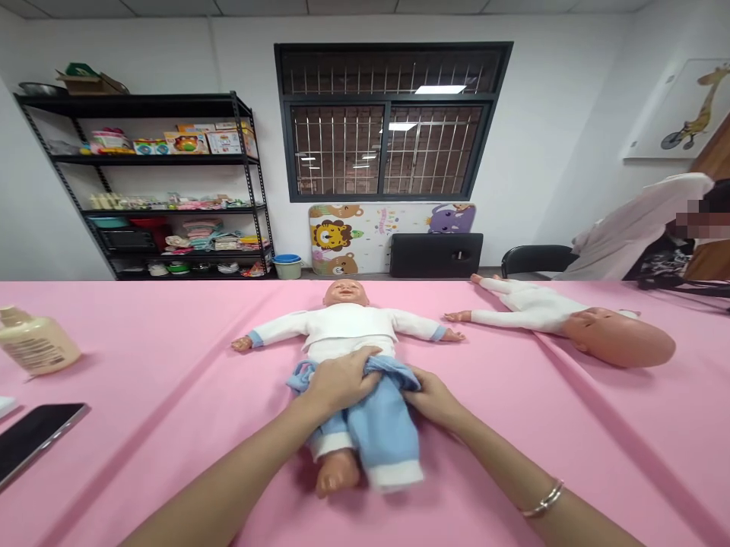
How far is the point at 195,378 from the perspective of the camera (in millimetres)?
391

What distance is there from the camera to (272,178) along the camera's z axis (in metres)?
2.04

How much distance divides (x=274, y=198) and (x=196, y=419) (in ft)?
7.32

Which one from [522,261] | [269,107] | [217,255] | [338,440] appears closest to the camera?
[338,440]

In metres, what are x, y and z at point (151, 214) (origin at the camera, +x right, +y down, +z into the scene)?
(-1.896, -0.696, 1.915)

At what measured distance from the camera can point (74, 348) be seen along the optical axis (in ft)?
1.43

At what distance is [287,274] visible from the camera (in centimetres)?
228.4

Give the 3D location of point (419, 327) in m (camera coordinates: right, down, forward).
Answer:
(0.113, 0.155, 0.547)

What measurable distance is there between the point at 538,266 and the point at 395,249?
1297mm

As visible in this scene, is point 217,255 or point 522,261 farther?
point 217,255

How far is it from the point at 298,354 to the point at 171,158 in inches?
93.12

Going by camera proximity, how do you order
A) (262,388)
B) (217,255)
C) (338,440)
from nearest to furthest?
(338,440) < (262,388) < (217,255)

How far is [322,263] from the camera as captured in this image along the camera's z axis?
2342mm

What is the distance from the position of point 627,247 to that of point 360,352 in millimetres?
1216

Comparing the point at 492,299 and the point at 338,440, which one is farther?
the point at 492,299

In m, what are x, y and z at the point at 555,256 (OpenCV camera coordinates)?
(0.910, -0.112, 1.314)

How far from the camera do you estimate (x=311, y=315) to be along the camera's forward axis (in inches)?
20.78

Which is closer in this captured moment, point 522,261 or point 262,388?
point 262,388

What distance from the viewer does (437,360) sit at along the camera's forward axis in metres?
0.50

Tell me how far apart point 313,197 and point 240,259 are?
104.1 cm

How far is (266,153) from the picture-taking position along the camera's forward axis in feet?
6.56

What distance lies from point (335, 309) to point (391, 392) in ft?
0.83

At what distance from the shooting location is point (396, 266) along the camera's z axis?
2608mm
